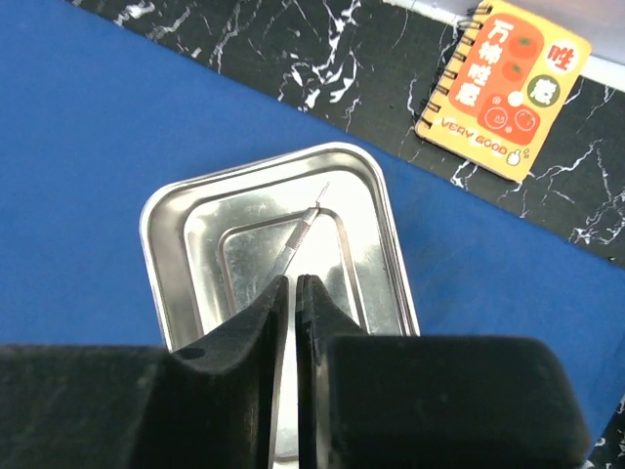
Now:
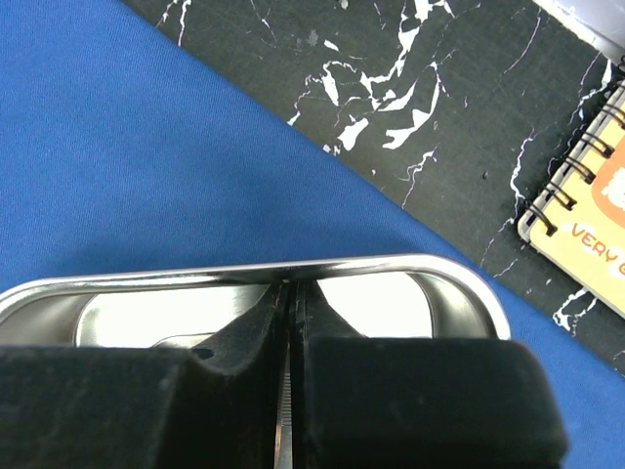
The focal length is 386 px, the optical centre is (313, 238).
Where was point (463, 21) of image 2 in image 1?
[363, 26]
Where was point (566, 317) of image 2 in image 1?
[459, 179]
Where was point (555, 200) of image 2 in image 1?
[429, 109]
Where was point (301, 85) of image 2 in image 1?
[281, 79]
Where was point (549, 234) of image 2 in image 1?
[429, 128]
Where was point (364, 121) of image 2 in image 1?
[318, 91]
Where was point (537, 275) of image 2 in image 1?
[435, 157]
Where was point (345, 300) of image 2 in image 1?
[319, 185]
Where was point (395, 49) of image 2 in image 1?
[328, 49]
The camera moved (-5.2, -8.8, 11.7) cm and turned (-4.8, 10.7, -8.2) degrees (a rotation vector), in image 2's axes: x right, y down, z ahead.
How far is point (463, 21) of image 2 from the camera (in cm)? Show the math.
In image 1: (363, 26)
Lens distortion: small
Corrected for the turn = (363, 26) rotated by (4.8, -10.7, 8.2) degrees = (325, -10)
Shift in x = 325 - 463 = -138 px
Pixels from centre = 325 - 313 = 12 px
Depth = (focal length * move right - pixels from centre * move ahead) / shift = (386 * (-5.2) - 12 * 11.7) / (-138) = (-2007.2 - 140.4) / (-138) = -2147.6 / (-138) = 15.6 cm
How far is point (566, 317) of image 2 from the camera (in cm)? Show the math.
In image 1: (459, 179)
Lens distortion: small
Corrected for the turn = (459, 179) rotated by (4.8, -10.7, 8.2) degrees = (392, 165)
Shift in x = 392 - 566 = -174 px
Pixels from centre = 392 - 313 = 79 px
Depth = (focal length * move right - pixels from centre * move ahead) / shift = (386 * (-5.2) - 79 * 11.7) / (-174) = (-2007.2 - 924.3) / (-174) = -2931.5 / (-174) = 16.8 cm
